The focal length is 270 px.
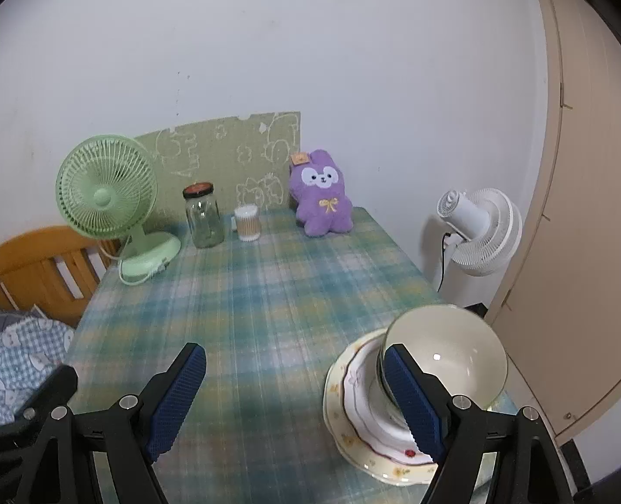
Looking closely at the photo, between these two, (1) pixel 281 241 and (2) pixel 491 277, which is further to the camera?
(2) pixel 491 277

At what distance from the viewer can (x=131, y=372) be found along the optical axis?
308 mm

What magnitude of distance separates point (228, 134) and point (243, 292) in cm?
40.0

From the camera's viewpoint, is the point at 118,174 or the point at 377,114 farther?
the point at 377,114

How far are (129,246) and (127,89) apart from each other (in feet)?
1.352

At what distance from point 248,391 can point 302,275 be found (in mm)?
253

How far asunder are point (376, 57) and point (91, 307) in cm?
90.7

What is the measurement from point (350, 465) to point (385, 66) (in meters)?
0.830

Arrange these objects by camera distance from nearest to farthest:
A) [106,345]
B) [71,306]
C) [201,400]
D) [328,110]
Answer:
1. [201,400]
2. [106,345]
3. [328,110]
4. [71,306]

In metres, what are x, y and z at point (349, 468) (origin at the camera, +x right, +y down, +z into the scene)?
(0.047, 0.233, 0.218)

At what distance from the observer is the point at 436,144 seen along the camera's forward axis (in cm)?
73.1

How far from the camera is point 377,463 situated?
19.0cm

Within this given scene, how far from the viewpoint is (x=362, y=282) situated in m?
0.487

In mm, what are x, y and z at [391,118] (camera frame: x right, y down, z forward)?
(230, -379, 662)

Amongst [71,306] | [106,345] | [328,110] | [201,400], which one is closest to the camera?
[201,400]

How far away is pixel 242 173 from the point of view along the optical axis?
0.662 m

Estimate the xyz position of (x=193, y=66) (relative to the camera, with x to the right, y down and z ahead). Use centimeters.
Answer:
(-26.3, -44.8, 47.7)

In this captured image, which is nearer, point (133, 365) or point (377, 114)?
point (133, 365)

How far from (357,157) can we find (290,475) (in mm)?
722

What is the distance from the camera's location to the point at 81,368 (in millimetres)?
292

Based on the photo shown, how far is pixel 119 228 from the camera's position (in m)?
0.426

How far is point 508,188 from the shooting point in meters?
0.889

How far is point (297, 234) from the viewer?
0.638 m
